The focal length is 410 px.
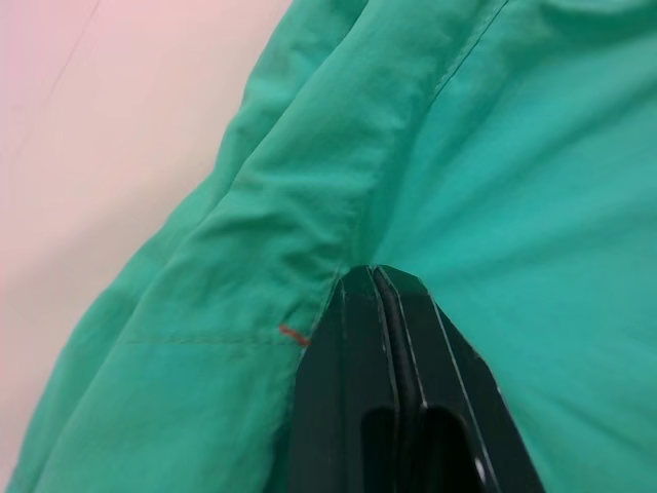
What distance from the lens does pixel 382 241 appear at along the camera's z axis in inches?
3.81

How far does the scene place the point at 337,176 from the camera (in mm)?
89

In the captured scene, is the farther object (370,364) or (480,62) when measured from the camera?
(480,62)

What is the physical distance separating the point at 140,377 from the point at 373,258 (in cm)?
5.4

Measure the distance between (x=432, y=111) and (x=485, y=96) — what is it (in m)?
0.013

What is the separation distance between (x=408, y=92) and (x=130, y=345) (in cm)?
7.8

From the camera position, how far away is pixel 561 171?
3.70 inches

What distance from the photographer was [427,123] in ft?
0.321

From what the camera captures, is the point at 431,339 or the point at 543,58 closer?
the point at 431,339

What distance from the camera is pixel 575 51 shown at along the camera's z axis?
0.097 m

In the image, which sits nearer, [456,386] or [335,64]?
[456,386]

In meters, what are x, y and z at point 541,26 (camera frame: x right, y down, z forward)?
(0.051, -0.053, 0.096)

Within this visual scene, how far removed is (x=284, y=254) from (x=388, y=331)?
28mm

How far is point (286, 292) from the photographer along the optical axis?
3.30 inches

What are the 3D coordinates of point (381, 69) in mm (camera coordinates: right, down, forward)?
(12, -39, 89)

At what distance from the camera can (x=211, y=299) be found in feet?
0.260

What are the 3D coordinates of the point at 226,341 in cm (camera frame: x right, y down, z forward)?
(-2.0, 1.8, 7.7)

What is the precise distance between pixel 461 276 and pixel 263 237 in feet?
0.151

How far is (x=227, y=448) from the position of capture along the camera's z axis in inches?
2.62

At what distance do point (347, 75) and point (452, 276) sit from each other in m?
0.051

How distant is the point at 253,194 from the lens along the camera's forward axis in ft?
0.278
